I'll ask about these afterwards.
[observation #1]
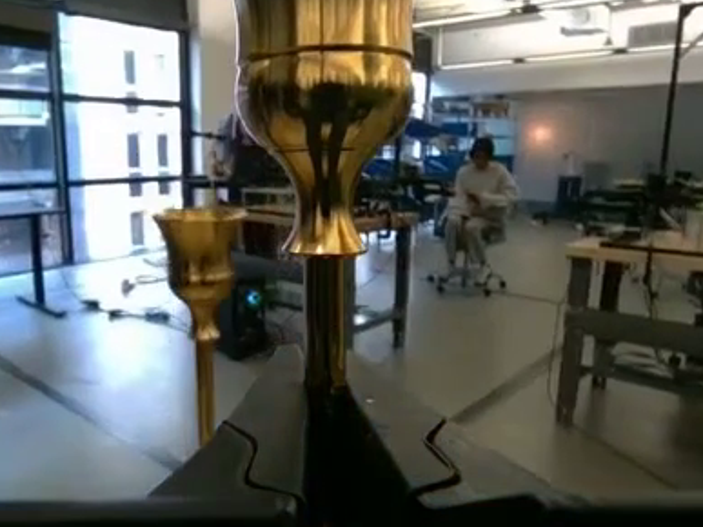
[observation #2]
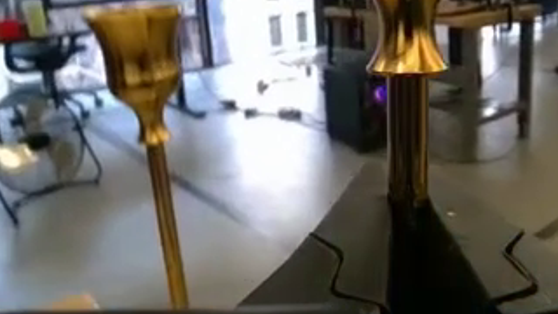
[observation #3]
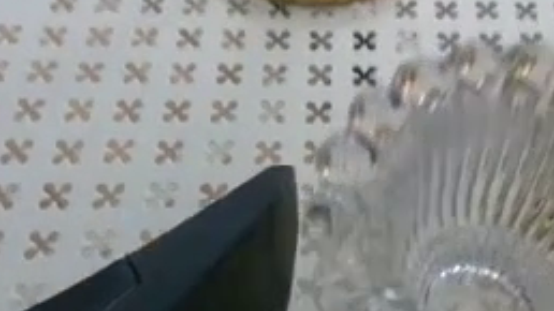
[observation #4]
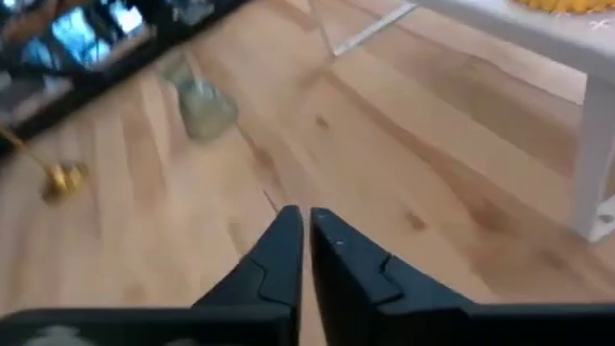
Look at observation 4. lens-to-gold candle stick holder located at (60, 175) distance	0.5m.
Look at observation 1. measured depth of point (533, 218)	5.9m.
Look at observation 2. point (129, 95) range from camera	0.2m.
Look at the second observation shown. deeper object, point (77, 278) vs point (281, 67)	Point (281, 67).
